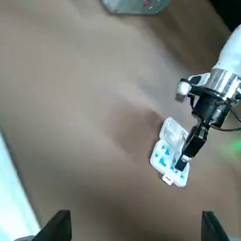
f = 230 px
Operator: To center the gripper on the box at (169, 156), go left or right?
Robot: Right, that's it.
Operator: Advance the TCP 200 mm along its approach direction: would it remain short of the box at (169, 156)? (yes/no)
Robot: yes
